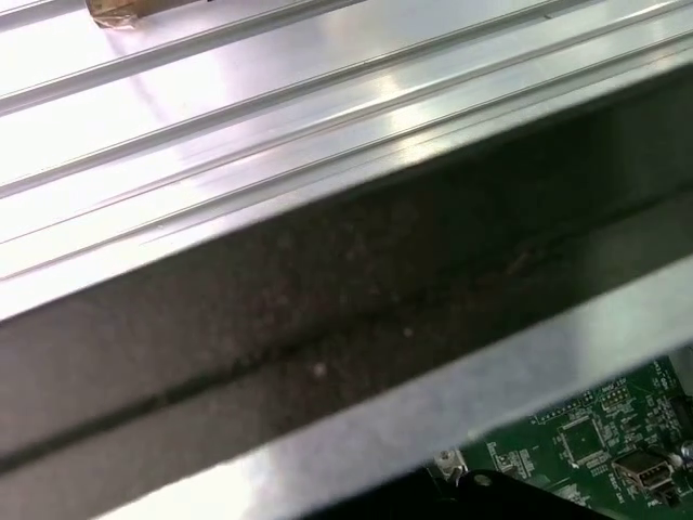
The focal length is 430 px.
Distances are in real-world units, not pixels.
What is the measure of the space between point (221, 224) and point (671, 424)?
219 millimetres

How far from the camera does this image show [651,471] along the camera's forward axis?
6.58 inches

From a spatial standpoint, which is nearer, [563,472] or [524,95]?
[563,472]

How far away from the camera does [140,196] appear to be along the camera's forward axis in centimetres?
19.7

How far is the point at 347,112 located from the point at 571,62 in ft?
0.40

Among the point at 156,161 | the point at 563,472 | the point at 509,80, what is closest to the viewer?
the point at 563,472

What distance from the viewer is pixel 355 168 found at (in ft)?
0.69

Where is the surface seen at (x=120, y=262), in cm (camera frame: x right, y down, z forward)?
(-10.5, -0.1, 19.8)

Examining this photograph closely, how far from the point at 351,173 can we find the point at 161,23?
0.12m

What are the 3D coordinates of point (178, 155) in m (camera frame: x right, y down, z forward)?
(-0.079, -0.051, 0.199)

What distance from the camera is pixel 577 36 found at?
0.22 metres

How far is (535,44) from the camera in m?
0.22

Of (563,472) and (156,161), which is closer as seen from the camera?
(563,472)

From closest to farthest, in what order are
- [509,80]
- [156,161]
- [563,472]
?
1. [563,472]
2. [156,161]
3. [509,80]

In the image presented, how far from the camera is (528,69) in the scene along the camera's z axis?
0.22 m

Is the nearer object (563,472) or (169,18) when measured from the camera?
(563,472)

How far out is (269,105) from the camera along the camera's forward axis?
0.20m

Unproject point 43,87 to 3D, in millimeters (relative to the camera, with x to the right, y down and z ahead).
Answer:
(-140, -82, 195)

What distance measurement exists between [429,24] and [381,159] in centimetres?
7.3

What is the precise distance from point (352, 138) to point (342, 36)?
0.168ft

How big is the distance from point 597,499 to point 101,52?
0.30m

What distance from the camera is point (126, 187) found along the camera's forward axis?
0.20 meters

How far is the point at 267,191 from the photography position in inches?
8.13
